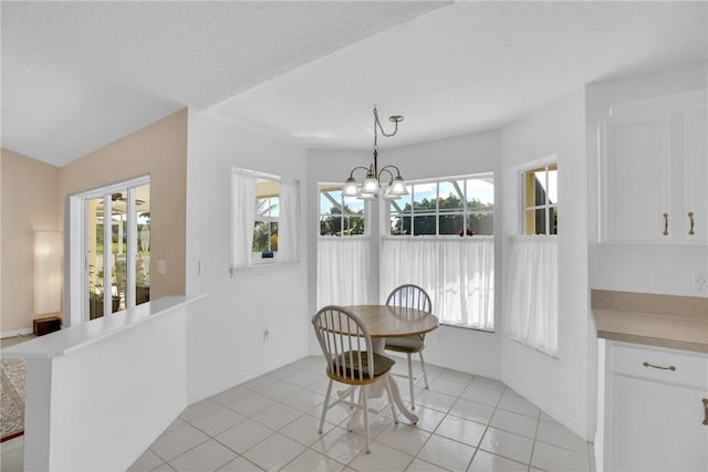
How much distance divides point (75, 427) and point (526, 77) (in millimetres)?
3431

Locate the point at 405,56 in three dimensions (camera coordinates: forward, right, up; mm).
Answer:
(2062, 318, 1109)

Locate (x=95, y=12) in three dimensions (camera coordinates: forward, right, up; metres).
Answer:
(1.65, -1.28, 1.11)

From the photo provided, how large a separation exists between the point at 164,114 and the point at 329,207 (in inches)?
80.4

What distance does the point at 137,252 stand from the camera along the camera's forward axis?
343cm

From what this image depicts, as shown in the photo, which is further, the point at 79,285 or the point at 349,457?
the point at 79,285

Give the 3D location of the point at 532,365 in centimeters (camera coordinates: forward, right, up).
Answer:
(293, 157, -114)

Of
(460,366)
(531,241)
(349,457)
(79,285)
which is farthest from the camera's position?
(79,285)

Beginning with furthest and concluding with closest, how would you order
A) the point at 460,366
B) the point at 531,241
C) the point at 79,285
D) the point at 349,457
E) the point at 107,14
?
the point at 79,285
the point at 460,366
the point at 531,241
the point at 349,457
the point at 107,14

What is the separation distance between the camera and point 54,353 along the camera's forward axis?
57.3 inches

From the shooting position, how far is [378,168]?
13.9 feet

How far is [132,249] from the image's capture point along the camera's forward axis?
3.44 m

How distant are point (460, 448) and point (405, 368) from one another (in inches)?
55.4

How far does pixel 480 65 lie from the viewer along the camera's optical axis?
216cm

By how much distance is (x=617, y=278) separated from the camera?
2.36 metres

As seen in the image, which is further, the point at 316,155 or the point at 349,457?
the point at 316,155

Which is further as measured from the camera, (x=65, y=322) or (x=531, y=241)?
(x=65, y=322)

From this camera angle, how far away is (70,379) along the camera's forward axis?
173 centimetres

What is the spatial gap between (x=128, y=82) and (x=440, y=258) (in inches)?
126

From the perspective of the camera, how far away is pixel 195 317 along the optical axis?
9.61 feet

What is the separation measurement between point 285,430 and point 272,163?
2.61 meters

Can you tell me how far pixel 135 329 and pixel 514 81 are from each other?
3.16m

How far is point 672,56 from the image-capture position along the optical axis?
206 centimetres
